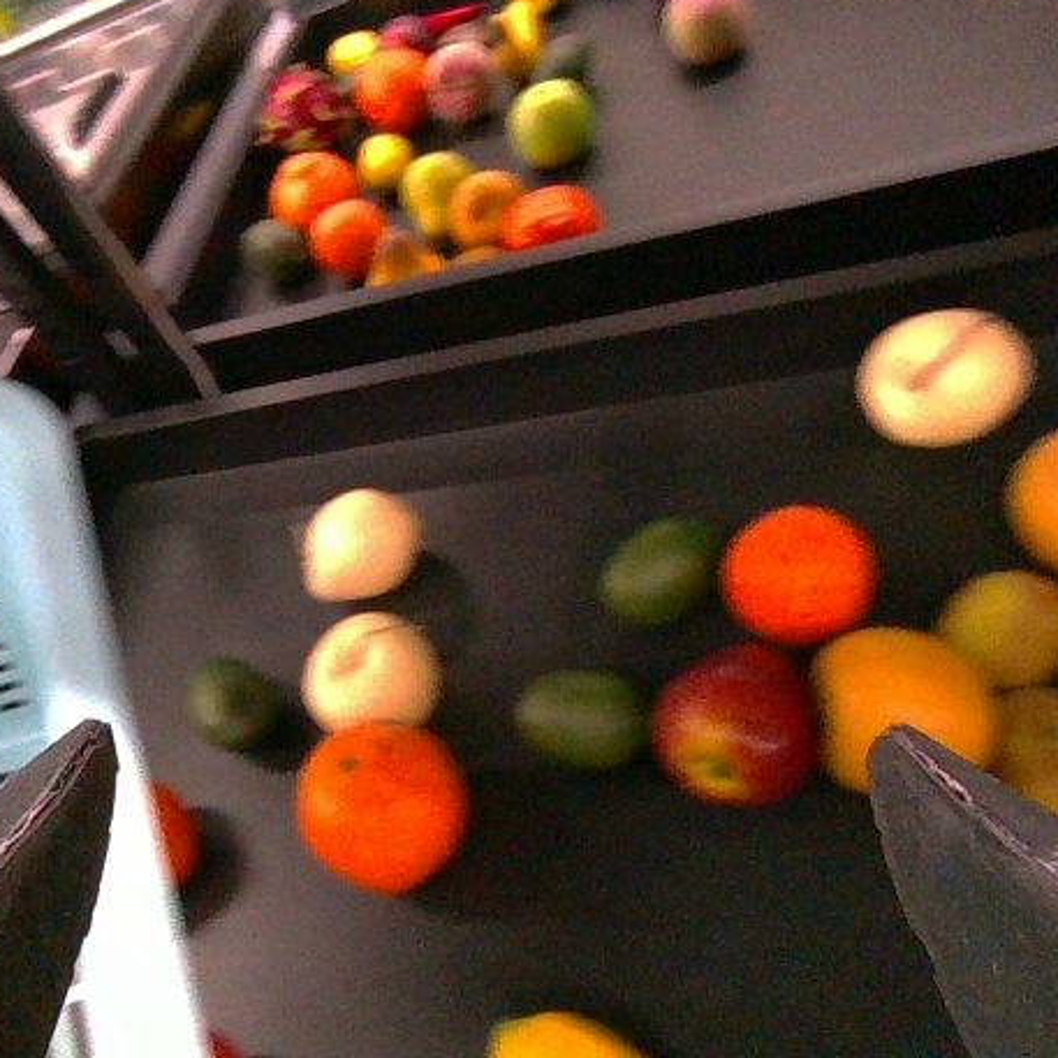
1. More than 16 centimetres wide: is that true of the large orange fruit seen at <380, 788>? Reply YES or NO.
NO
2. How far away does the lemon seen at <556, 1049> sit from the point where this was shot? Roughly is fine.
42 centimetres, roughly.
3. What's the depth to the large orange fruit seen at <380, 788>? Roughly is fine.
Maybe 50 centimetres.
